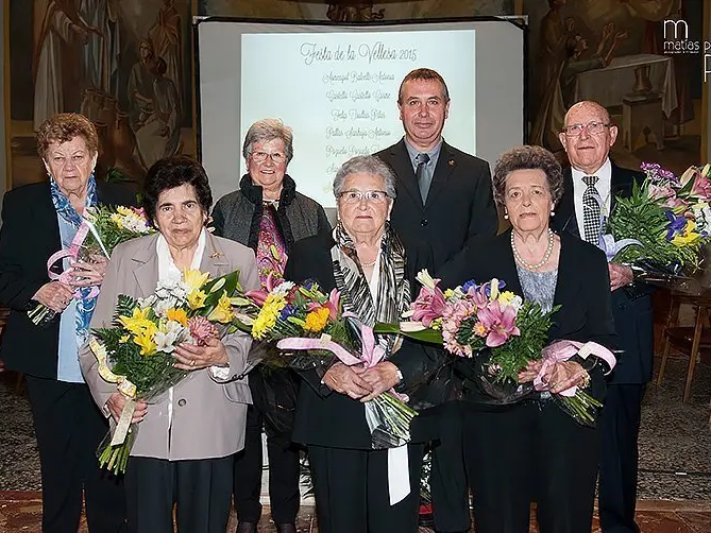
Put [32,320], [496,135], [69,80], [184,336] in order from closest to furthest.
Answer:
[184,336] < [32,320] < [496,135] < [69,80]

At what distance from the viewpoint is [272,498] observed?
411 cm

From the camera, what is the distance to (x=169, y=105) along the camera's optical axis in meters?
11.8

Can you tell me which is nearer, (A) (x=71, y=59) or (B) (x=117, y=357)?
(B) (x=117, y=357)

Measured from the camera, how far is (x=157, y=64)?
38.5 feet

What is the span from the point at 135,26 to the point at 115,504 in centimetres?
916

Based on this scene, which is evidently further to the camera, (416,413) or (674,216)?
(674,216)

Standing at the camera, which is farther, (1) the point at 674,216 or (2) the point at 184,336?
(1) the point at 674,216

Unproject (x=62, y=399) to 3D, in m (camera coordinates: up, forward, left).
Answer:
(-0.51, 3.47, 1.13)

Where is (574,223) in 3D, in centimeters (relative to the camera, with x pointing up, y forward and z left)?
(18, 380, -93)

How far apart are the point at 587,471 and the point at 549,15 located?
374 inches

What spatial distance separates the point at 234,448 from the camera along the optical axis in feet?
9.82

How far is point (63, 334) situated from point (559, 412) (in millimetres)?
1872

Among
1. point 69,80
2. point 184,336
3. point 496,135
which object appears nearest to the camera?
point 184,336

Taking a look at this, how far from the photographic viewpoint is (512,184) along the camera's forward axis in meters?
3.06

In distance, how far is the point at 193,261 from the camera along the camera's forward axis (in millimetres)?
3012

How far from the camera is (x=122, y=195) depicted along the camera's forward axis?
3671 millimetres

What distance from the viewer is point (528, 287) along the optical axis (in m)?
3.03

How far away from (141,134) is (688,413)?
297 inches

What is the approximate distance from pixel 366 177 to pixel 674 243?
1.30 meters

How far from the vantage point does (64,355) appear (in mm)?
3418

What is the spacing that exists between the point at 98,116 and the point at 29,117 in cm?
84

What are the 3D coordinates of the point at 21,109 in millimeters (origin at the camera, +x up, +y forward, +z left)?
(1867, 10693, 3974)
